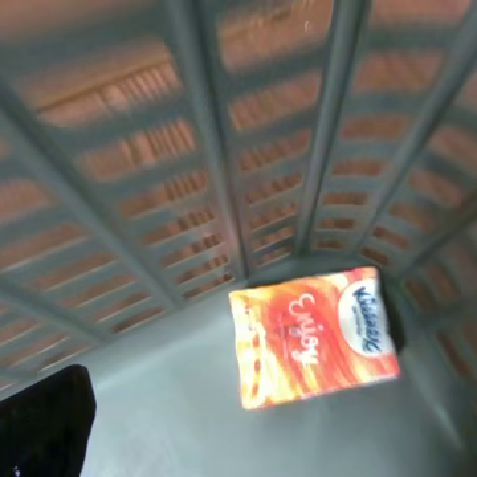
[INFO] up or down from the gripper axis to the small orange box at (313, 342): down
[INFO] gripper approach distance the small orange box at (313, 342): 90 millimeters
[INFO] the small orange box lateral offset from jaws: 9 millimeters to the right
